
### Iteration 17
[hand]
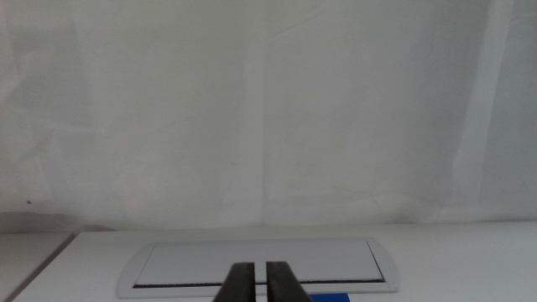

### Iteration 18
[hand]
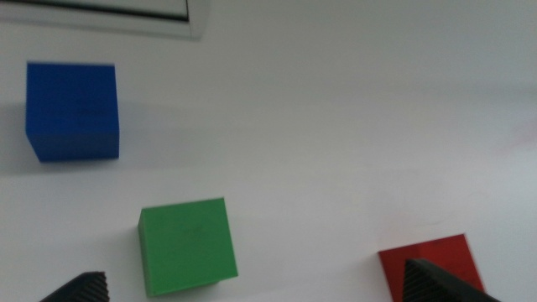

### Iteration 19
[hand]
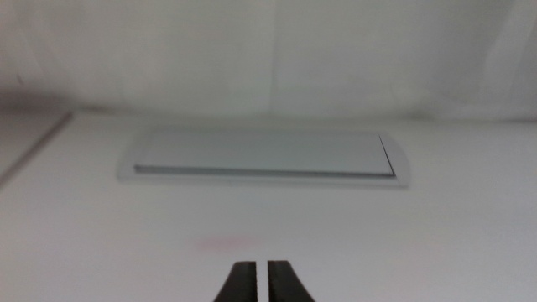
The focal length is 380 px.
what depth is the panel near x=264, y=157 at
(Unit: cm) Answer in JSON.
{"value_cm": 45.6}
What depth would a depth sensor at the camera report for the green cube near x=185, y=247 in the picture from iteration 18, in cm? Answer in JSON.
{"value_cm": 22.5}
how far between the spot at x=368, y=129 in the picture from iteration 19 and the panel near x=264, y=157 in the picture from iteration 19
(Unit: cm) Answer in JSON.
{"value_cm": 15.8}
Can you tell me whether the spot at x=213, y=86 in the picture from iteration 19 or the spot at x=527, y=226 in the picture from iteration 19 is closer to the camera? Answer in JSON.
{"value": "spot at x=527, y=226 in the picture from iteration 19"}
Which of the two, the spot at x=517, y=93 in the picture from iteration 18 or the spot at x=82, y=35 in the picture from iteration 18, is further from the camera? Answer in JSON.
{"value": "spot at x=517, y=93 in the picture from iteration 18"}
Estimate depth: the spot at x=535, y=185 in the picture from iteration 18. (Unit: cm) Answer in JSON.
{"value_cm": 38.5}
